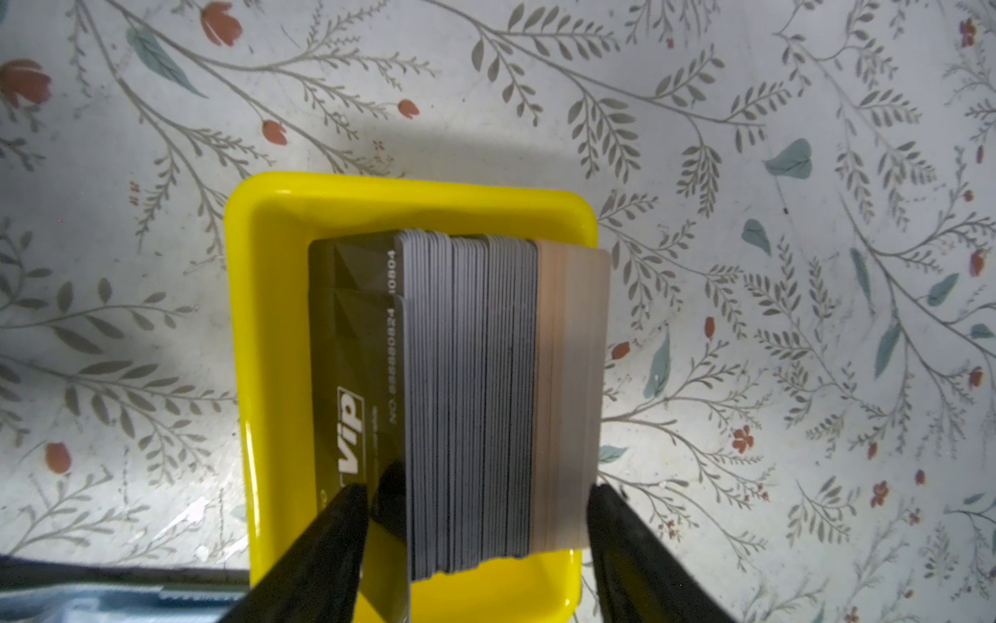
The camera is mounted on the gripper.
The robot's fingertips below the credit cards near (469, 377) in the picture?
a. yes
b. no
a
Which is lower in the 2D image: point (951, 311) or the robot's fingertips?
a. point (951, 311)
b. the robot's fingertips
b
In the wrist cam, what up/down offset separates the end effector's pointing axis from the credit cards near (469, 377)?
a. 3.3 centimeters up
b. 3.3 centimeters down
a
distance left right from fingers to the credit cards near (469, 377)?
0.4 centimeters left
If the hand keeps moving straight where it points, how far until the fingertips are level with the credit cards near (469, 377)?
0.9 centimeters
